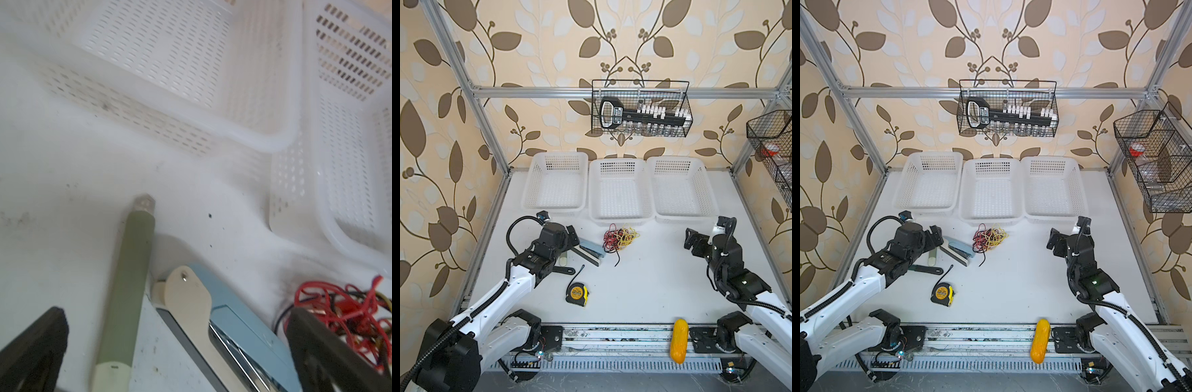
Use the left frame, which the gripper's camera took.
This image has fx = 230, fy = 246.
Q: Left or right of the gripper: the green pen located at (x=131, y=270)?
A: left
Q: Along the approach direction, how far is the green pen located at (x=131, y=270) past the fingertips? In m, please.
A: approximately 0.085 m
